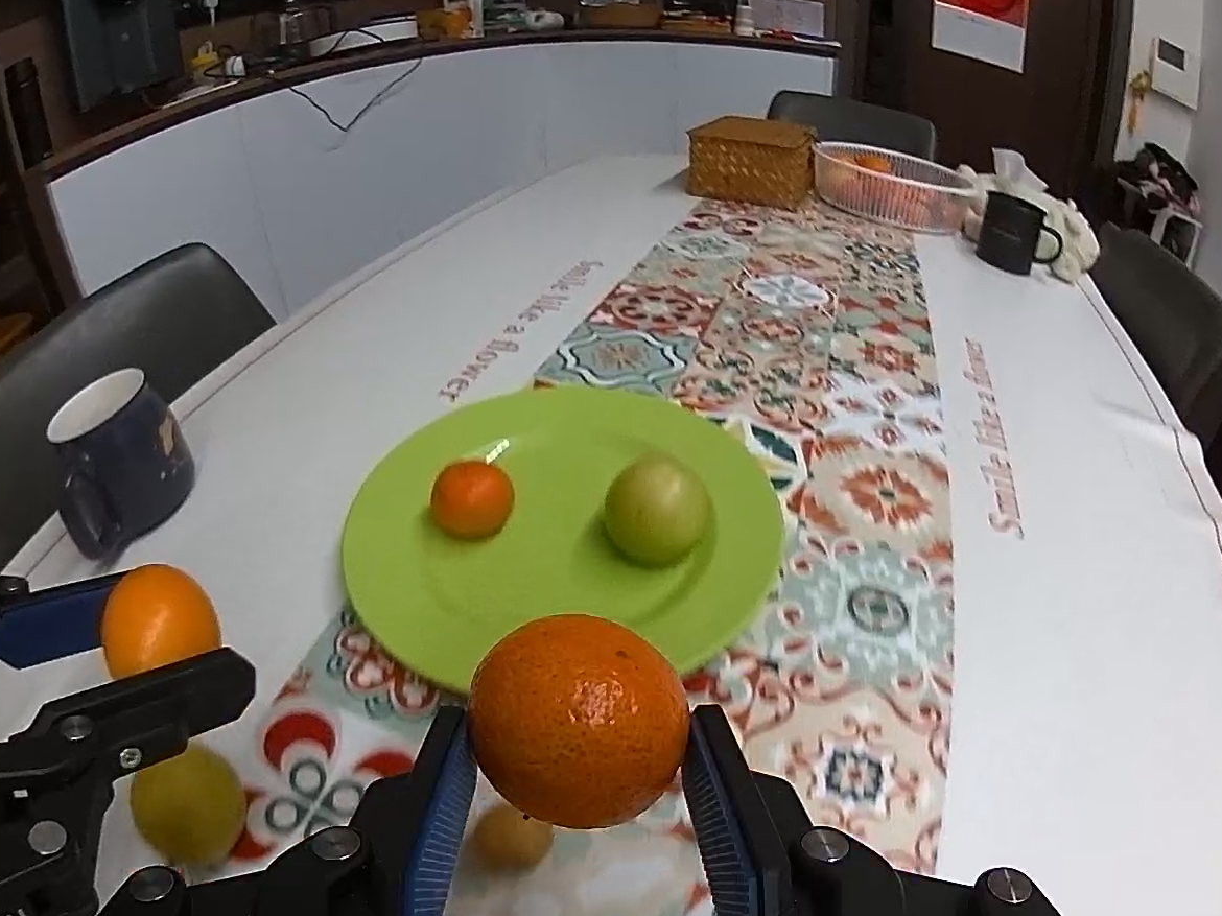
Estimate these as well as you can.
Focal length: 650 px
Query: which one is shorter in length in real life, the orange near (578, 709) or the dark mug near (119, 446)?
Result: The orange
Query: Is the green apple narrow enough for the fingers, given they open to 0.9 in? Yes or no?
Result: No
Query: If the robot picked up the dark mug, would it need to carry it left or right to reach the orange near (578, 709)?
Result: Right
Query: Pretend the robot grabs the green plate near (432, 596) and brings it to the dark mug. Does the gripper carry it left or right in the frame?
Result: Left
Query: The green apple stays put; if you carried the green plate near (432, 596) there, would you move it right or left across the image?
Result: Right
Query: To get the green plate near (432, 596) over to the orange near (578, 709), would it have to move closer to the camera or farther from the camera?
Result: Closer
